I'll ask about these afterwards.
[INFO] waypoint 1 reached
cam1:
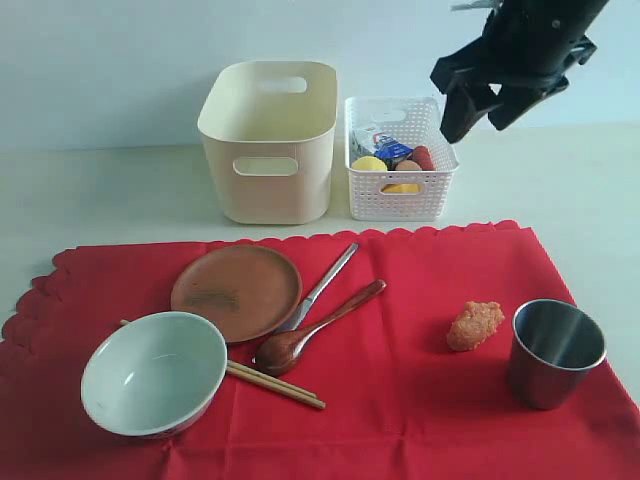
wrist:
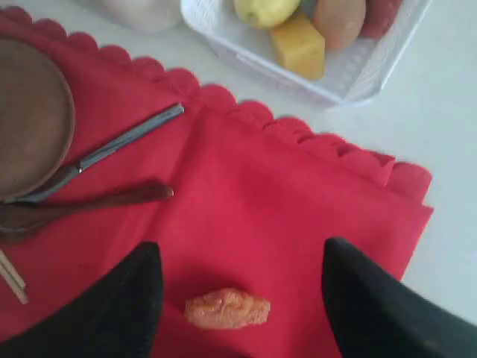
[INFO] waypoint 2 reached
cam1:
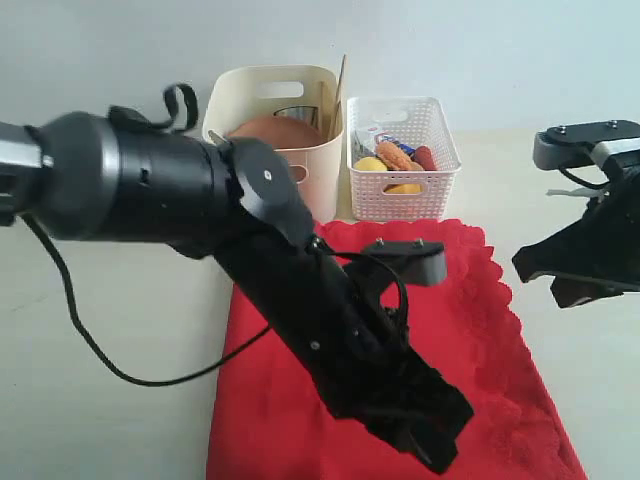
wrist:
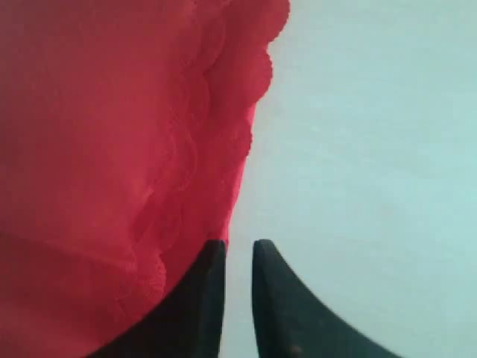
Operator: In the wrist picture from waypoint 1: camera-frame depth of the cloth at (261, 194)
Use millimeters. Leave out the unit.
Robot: 323
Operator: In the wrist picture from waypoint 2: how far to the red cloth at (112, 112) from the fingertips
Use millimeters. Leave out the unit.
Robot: 153
